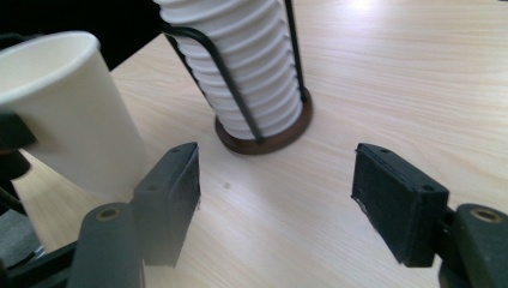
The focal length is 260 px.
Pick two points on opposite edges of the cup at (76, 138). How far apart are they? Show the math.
Actual size ~ 12.5 cm
Opposite edges: (33, 39), (101, 193)
Size in the image = sqrt((101 - 33)**2 + (193 - 39)**2) = 168 px
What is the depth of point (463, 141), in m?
0.20
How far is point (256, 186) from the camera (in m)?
0.23
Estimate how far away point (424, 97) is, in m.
0.24
